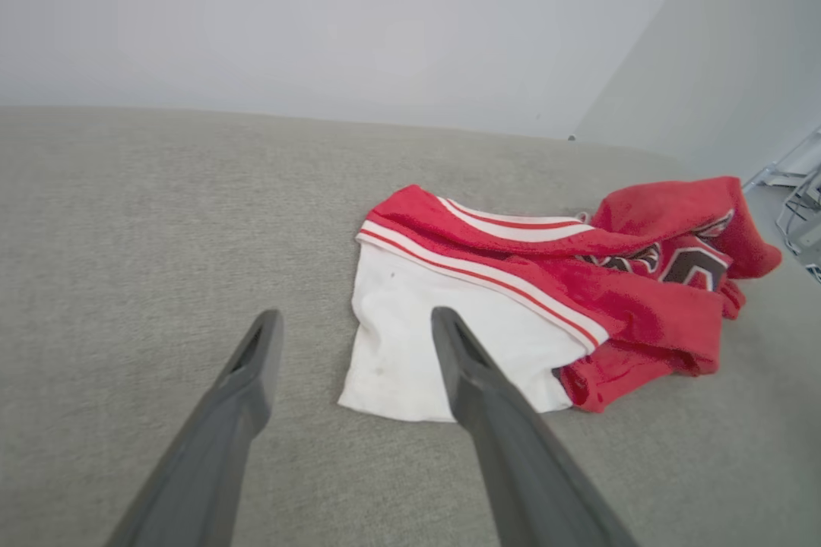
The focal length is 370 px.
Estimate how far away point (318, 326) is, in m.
0.206
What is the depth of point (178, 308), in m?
0.194
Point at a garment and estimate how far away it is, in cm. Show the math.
Position in the image: (521, 297)
Edges: (556, 217), (562, 409)
Apparent size = sqrt((562 - 556)^2 + (409 - 217)^2) = 192 px
True size: about 12.8 cm
Depth = focal length * true size / apparent size = 370 * 12.8 / 192 = 24.7 cm
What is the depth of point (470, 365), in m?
0.079
